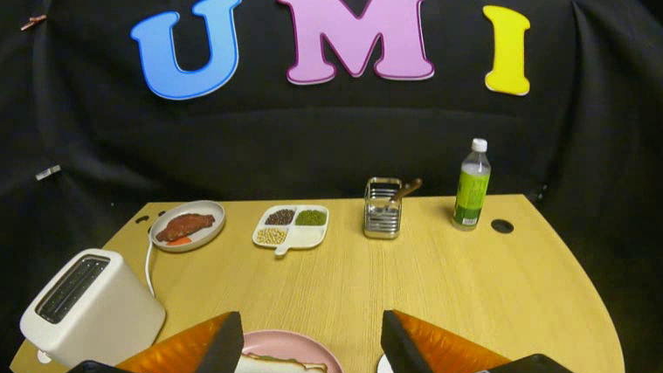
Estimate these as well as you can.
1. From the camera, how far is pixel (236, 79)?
about 63.2 centimetres
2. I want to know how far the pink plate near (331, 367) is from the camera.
about 29.6 centimetres
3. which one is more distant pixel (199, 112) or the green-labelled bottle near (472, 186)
pixel (199, 112)
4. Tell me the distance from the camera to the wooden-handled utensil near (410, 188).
about 48.0 centimetres
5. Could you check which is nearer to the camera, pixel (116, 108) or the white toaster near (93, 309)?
the white toaster near (93, 309)
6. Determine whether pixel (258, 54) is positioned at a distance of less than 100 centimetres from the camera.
yes
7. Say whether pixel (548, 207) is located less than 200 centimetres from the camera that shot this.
yes
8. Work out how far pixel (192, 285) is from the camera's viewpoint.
about 46.6 centimetres
